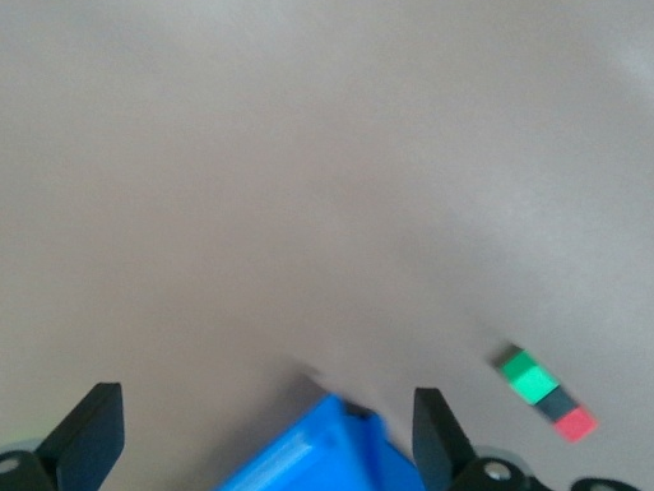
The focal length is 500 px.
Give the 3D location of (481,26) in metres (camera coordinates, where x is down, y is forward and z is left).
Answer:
(-0.199, 0.448, -0.139)

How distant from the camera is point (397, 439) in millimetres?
570

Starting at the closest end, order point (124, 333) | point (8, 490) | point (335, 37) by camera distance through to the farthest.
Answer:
point (8, 490) → point (335, 37) → point (124, 333)

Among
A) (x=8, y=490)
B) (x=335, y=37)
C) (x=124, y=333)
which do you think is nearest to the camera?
(x=8, y=490)

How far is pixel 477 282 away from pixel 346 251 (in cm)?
14.2

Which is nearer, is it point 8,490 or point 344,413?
point 8,490

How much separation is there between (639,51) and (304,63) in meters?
0.304

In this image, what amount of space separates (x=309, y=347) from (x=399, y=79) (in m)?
0.296

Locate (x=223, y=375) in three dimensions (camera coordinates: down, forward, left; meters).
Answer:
(0.148, 0.563, 0.118)

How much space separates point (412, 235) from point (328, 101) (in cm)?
15.9

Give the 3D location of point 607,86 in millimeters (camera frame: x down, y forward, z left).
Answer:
(-148, 464, -259)

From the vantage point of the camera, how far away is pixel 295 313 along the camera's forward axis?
539 mm

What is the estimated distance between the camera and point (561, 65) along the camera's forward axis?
1.506 feet

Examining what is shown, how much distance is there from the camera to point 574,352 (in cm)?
55.0

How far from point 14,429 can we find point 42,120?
0.383 metres

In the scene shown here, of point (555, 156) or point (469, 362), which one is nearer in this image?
point (555, 156)

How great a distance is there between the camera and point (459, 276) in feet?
1.723

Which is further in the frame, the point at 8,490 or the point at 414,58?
the point at 414,58

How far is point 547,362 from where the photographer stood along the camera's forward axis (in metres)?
0.553

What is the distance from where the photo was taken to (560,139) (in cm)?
48.1

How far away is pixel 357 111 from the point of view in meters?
0.473

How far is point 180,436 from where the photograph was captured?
588mm

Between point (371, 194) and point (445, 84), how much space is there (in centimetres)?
12.4
